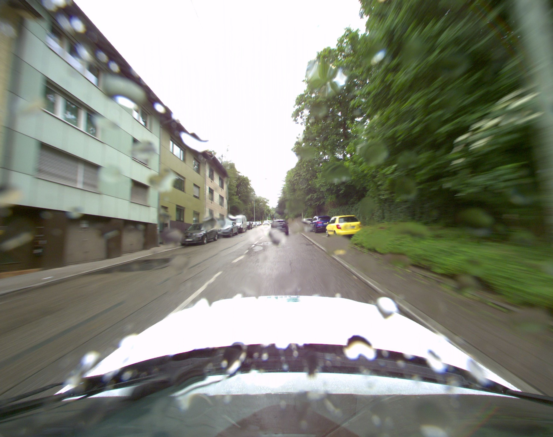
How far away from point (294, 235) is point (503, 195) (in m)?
17.1

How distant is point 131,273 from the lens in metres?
6.48

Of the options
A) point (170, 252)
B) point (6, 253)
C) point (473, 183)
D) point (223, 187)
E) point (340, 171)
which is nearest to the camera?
point (473, 183)

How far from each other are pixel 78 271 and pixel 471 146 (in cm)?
1153

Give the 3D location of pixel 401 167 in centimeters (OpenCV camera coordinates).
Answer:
(363, -149, 621)

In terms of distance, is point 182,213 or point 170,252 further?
point 182,213

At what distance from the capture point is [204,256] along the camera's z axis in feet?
29.9

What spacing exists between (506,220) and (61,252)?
1374 centimetres

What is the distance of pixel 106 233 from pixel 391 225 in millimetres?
14231

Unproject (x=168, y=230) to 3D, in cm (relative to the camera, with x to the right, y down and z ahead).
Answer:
(-874, 106, 1614)

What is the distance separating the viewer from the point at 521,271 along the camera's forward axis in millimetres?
3121

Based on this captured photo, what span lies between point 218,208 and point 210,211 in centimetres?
268

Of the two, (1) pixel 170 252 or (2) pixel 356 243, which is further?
(1) pixel 170 252

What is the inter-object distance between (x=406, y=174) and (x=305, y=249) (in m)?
5.72

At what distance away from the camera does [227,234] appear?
2099cm

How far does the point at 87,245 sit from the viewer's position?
9.72 meters

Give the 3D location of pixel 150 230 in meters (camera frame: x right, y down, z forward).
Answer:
(-8.76, 0.88, 13.93)

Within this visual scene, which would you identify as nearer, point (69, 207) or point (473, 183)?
point (473, 183)

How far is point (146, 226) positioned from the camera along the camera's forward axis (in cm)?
1376

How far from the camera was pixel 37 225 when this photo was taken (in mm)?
7756

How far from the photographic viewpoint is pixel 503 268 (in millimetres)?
3280

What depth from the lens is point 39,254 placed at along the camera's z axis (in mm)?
7751

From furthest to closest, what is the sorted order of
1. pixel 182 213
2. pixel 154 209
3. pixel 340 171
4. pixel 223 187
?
pixel 223 187
pixel 182 213
pixel 340 171
pixel 154 209
